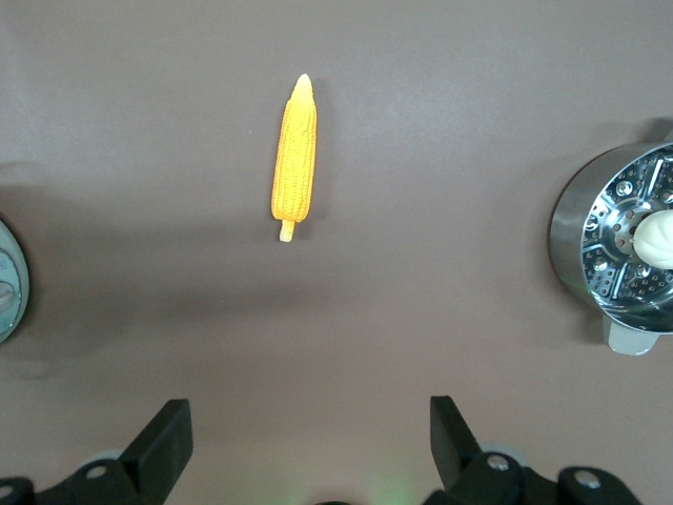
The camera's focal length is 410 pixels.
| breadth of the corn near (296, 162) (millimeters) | 46 |
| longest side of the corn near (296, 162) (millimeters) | 207 |
